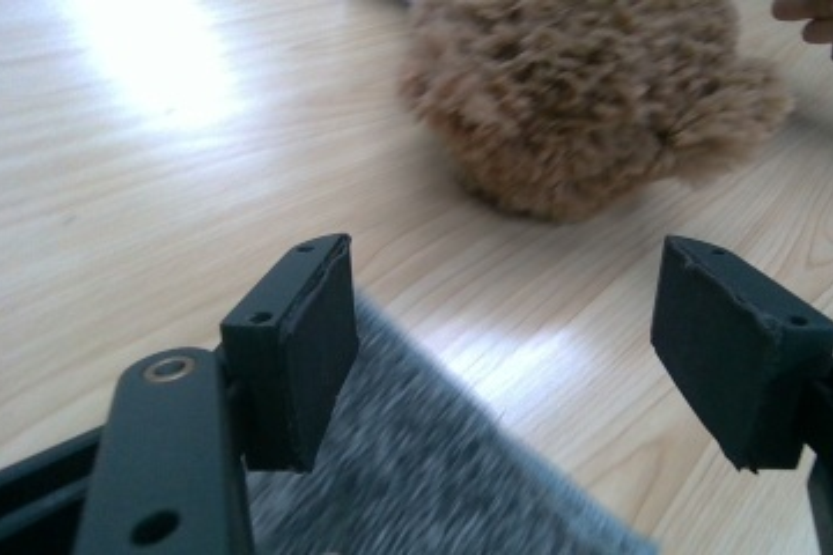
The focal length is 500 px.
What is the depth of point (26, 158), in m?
0.21
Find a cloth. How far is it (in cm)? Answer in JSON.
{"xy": [424, 475], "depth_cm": 15.6}
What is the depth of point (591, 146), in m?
0.20
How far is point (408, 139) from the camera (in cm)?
26.2
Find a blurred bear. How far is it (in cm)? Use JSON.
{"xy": [584, 105], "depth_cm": 19.5}
